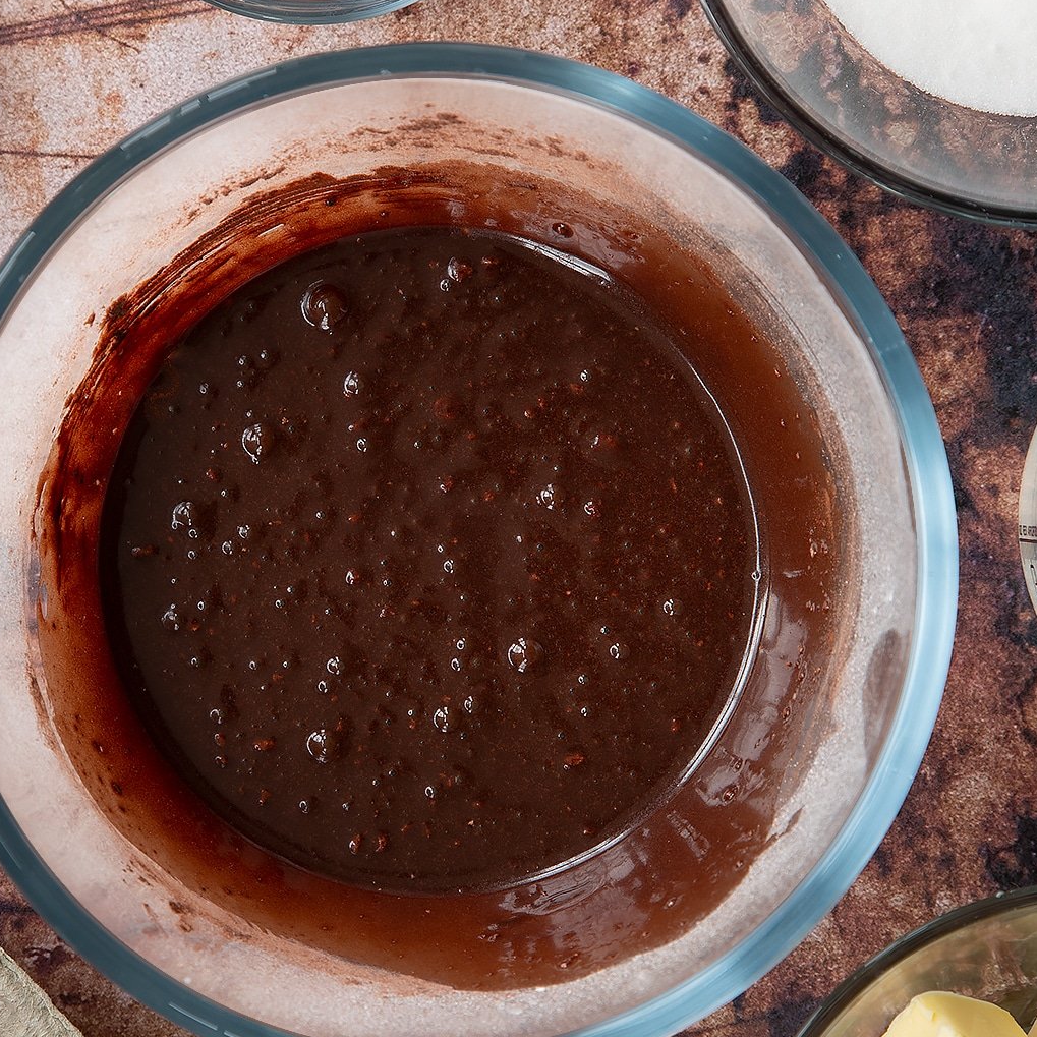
Q: Could you work out the distance between the clear glass bowl seen at (542, 183) and the glass bowl rim seen at (872, 791)? A rough figure will do. Use a full sentence.
A: The distance separating the clear glass bowl seen at (542, 183) and the glass bowl rim seen at (872, 791) is roughly 0.12 m.
Q: Along the viewing direction, how far away is the clear glass bowl seen at (542, 183)? A rough figure will do. Use a full sentence.
A: As far as I can tell, the clear glass bowl seen at (542, 183) is 0.33 m from the camera.
Q: What's the spatial distance between the chocolate batter seen at (431, 559) and the spot at (285, 194)? A rough figure will do. Use a full sentence.
A: From the chocolate batter seen at (431, 559) to the spot at (285, 194) it is 0.07 m.
Q: Looking at this photo, what's the depth of the spot at (428, 968)? A rough figure will do. Use a full sentence.
A: The image puts the spot at (428, 968) at a depth of 0.33 m.
Q: From where this photo was taken, how far away is the glass bowl rim seen at (872, 791)? A rough figure will do. Use a full sentence.
A: The distance between the lens and the glass bowl rim seen at (872, 791) is 0.31 m.
Q: distance from camera to the chocolate batter? A rough figure will do. Use a full sentence.
A: Relative to the camera, the chocolate batter sits at a depth of 0.33 m.
Q: What depth does the camera see the spot at (285, 194) at? A rough figure will do. Use a full sentence.
A: The spot at (285, 194) has a depth from the camera of 0.33 m.
Q: Checking: how far is the spot at (313, 268) from my camera right now? A rough figure will do. Use a full sentence.
A: The distance between the lens and the spot at (313, 268) is 0.33 m.
